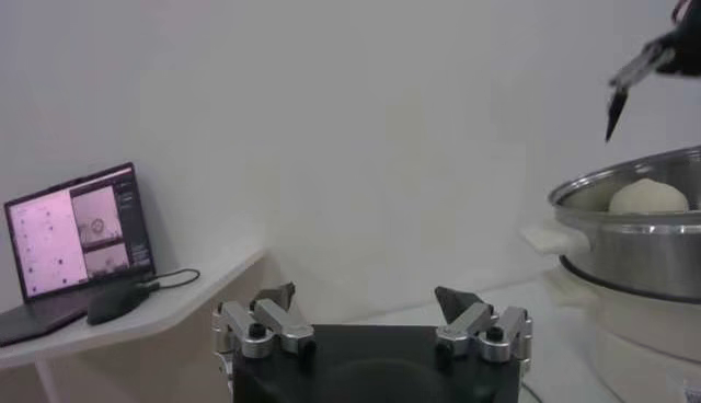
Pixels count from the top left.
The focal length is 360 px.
How far off is the laptop near (78,232) from whoever took this picture? (in centimetres) Number only. Answer: 79.9
Is the mouse near (113,301) set back farther from the camera than the spot at (160,359)? Write 1 for yes and 0 for no. Answer: 0
How far is the laptop near (78,232) located from the mouse near (113,301)? (in centimetres) Number only. Answer: 38.5
What's the z-distance of the spot at (245,182) from the camera? (in centimetres) Number only. Answer: 76.9
What's farther from the viewpoint: the spot at (172,216) or the spot at (604,258)? Answer: spot at (172,216)
What is the true 3D distance from the spot at (288,104) to the spot at (483,45)? (in centimetres) Number only. Answer: 38.9
